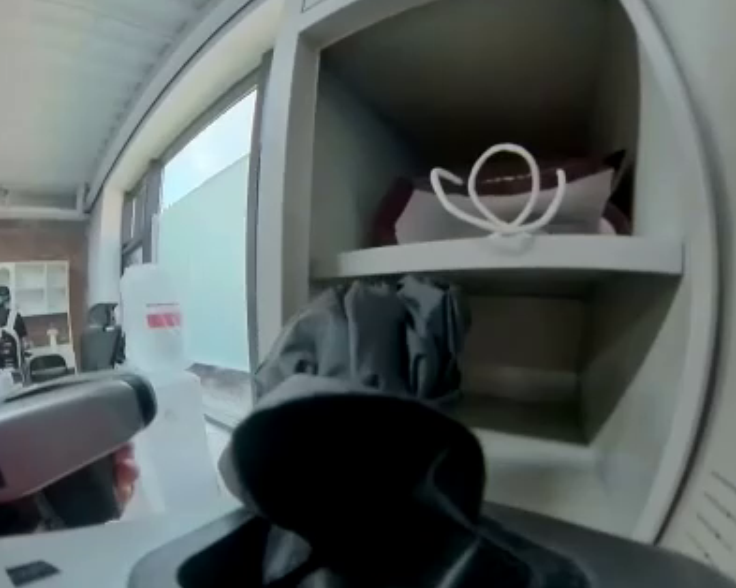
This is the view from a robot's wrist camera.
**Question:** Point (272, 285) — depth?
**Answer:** 0.7 ft

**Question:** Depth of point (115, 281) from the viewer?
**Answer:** 8.5 ft

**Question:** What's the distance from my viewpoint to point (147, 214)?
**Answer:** 7.3 ft

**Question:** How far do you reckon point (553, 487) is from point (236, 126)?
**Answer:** 7.0 ft

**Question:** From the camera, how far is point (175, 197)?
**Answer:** 6.8 ft

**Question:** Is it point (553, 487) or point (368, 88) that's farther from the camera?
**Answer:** point (368, 88)

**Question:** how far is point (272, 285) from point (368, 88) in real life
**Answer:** 0.8 ft

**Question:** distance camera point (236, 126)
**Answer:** 5.4 ft

